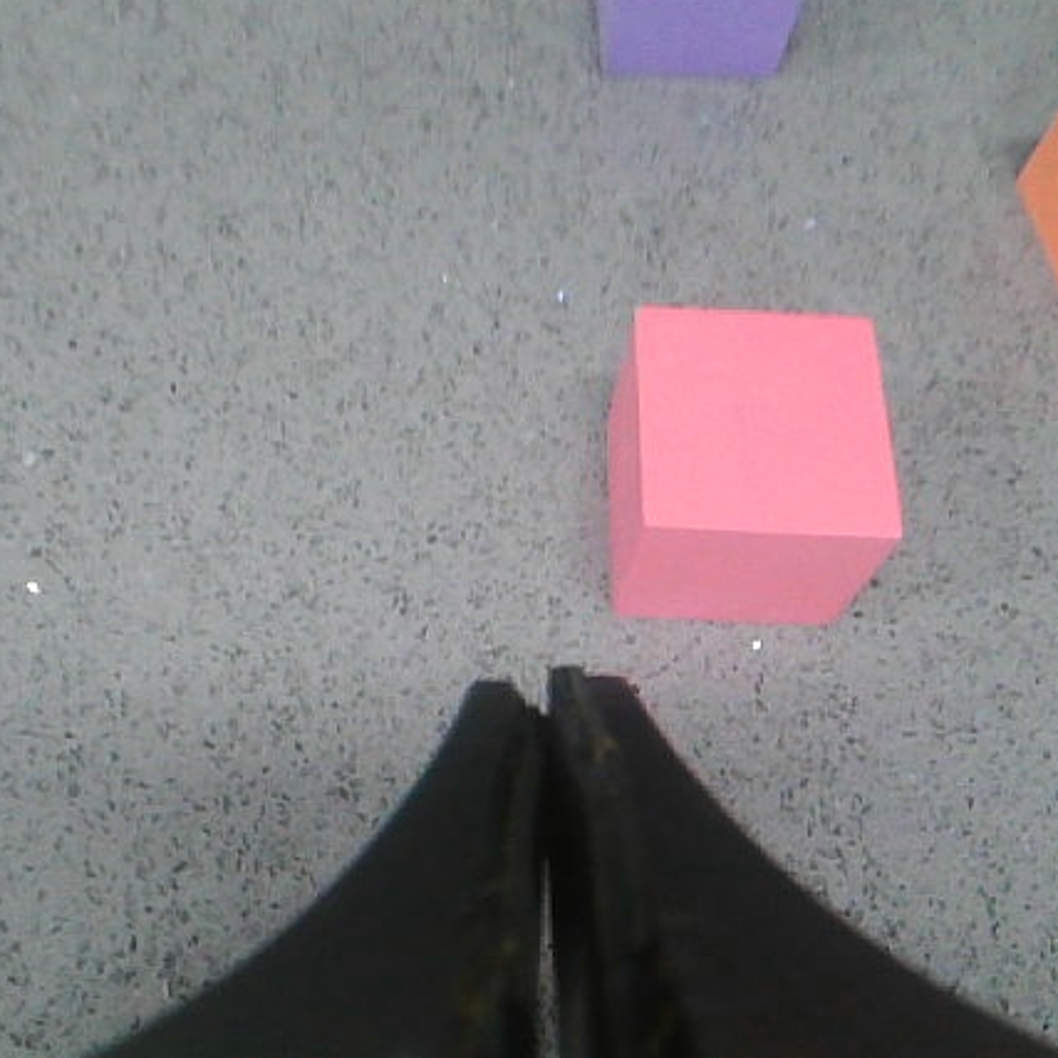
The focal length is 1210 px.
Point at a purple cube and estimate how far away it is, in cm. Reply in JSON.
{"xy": [685, 8], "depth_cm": 39.2}
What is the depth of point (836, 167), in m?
0.406
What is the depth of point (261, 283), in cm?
36.7
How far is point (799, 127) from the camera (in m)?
0.413
